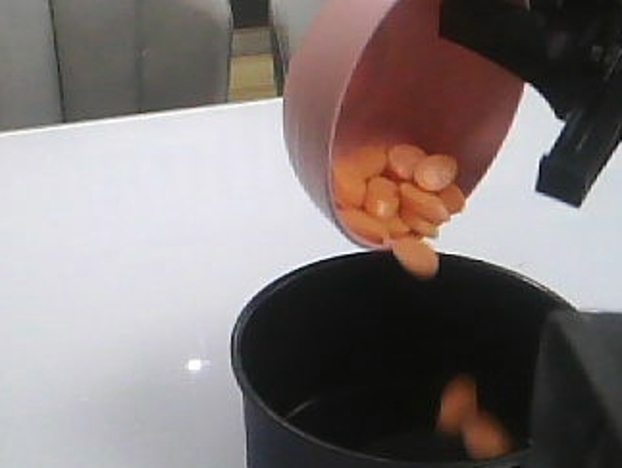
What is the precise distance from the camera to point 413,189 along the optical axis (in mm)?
429

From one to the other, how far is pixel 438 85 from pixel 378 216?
7.2cm

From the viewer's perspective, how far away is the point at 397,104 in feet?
1.451

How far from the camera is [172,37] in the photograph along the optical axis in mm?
1268

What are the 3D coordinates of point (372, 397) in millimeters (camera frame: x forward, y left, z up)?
(540, -34, -90)

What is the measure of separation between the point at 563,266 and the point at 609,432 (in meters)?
0.594

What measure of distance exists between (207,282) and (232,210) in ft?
0.355

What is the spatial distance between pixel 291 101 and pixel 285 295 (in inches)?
5.61

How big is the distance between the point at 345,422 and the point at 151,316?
16.4 cm

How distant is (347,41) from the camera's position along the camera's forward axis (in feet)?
1.151

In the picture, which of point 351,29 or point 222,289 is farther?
point 222,289

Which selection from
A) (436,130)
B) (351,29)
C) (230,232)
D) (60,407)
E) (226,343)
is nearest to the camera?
(351,29)

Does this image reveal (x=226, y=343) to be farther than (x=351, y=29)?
Yes

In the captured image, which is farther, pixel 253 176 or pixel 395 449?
pixel 253 176

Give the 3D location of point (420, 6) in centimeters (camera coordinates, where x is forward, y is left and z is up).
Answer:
(41.6, -4.9, 10.1)

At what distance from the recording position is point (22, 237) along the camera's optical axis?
71.6 centimetres

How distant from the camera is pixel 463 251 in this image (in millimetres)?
697

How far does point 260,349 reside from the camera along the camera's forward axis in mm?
475

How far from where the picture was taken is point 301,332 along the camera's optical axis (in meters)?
0.508

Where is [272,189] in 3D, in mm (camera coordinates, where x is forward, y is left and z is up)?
(785, 32, 37)

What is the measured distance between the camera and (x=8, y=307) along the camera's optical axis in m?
0.635

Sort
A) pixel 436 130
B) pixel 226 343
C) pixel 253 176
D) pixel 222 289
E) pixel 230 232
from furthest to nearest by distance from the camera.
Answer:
pixel 253 176, pixel 230 232, pixel 222 289, pixel 226 343, pixel 436 130

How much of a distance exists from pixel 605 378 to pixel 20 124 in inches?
49.56
